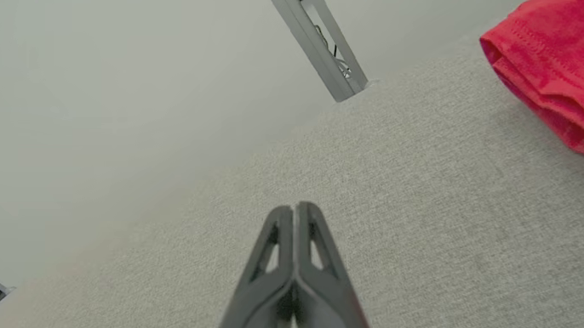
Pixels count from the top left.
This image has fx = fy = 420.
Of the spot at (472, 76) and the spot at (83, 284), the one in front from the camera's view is the spot at (472, 76).
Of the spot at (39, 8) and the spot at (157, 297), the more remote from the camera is the spot at (39, 8).
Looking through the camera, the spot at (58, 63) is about 0.70 metres away.
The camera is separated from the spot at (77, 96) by 0.74 metres.
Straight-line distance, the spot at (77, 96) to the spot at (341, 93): 0.47 metres.
